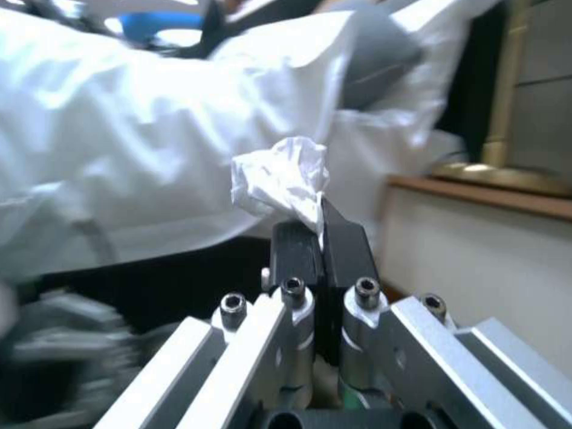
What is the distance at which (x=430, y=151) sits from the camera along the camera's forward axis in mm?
601

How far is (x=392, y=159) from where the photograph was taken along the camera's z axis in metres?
0.586

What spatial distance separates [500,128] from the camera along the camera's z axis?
52.3 centimetres

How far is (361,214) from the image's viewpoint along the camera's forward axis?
0.589 meters

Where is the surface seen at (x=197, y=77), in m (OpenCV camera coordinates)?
(-0.122, -0.142, 0.401)

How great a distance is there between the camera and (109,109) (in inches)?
14.17

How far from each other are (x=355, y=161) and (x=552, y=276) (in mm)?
328

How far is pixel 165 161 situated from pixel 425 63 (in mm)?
578

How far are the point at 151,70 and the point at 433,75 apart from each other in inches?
23.06

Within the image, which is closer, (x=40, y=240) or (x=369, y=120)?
(x=40, y=240)

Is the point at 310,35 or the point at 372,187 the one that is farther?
the point at 372,187

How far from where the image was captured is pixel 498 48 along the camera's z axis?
2.069 feet

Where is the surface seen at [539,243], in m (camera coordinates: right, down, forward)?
(0.285, 0.025, 0.325)

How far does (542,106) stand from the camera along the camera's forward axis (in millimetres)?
593

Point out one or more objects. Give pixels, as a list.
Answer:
- white scrap [283, 178]

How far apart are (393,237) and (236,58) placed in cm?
37.0

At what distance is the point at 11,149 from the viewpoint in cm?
32.5
